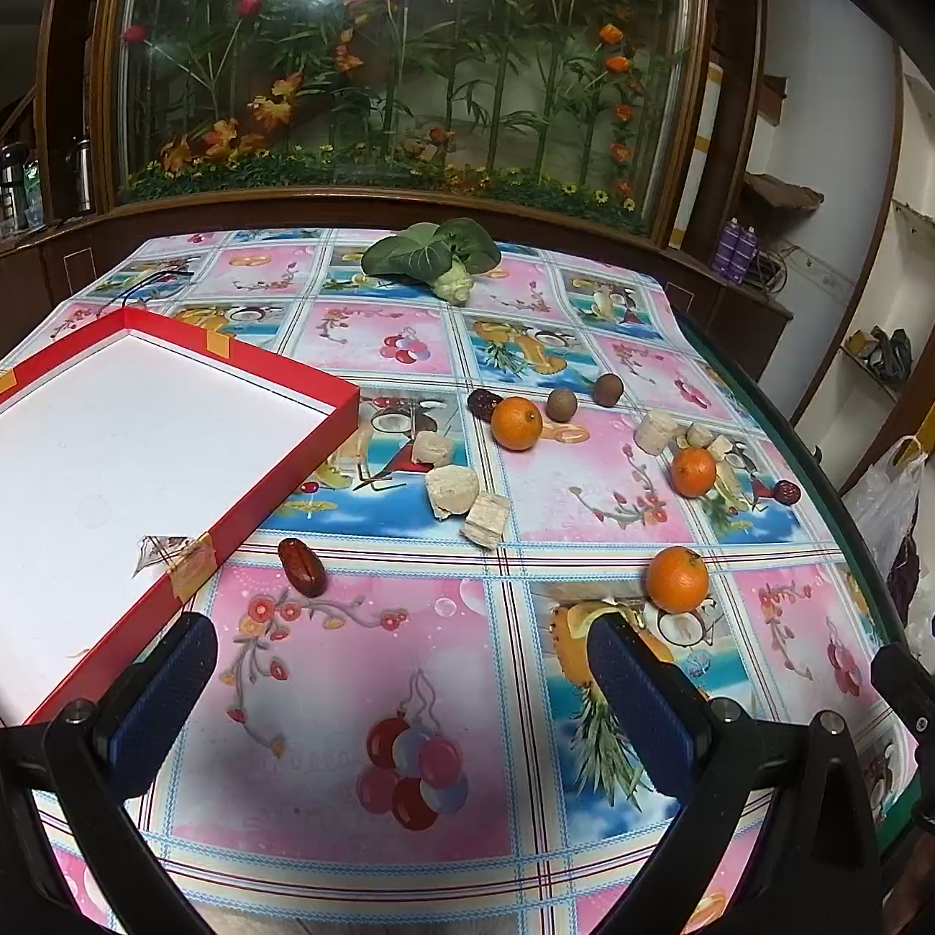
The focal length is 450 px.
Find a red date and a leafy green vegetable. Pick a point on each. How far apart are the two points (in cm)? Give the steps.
Red date: pixel (302, 567), depth ≈ 18.1 cm
Leafy green vegetable: pixel (434, 256), depth ≈ 40.0 cm
Gap across the image ≈ 27.4 cm
Depth gap = 40.0 − 18.1 = 21.9 cm
Straight-line distance = √(gap across the image² + depth gap²) = √(27.4² + 21.9²) = 35.1 cm
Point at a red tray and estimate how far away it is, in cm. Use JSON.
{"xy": [293, 454], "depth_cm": 20.9}
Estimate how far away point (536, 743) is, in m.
0.147
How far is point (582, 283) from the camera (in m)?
0.492
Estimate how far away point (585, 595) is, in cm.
19.9
